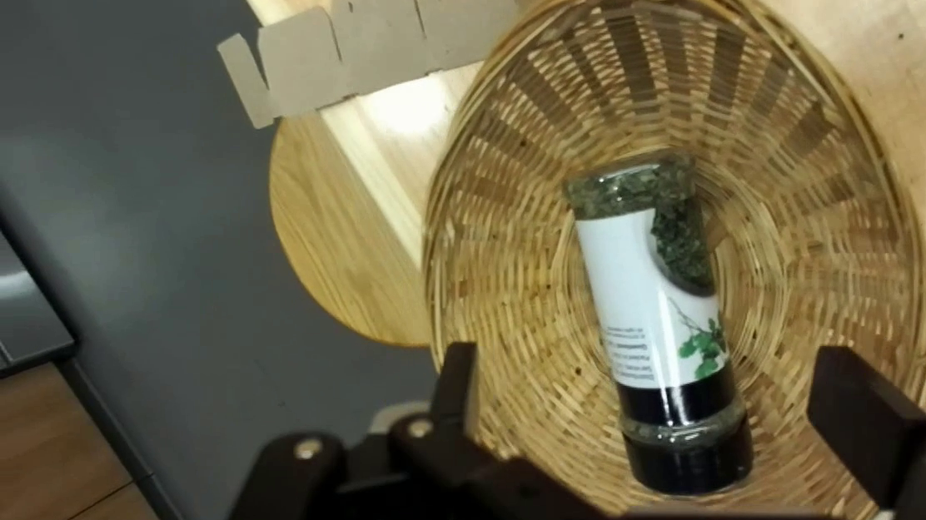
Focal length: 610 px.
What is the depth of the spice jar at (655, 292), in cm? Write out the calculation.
Real span ~ 12.7 cm
Endpoints: (624, 161), (704, 492)
Span in pixels = sqrt((704 - 624)**2 + (492 - 161)**2) = 341 px
Distance from the camera = focal length * real span / span in pixels = 610 * 12.7 / 341 = 22.7 cm
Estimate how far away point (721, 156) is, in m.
0.236
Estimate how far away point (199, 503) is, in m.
1.976
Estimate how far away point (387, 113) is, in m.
0.292
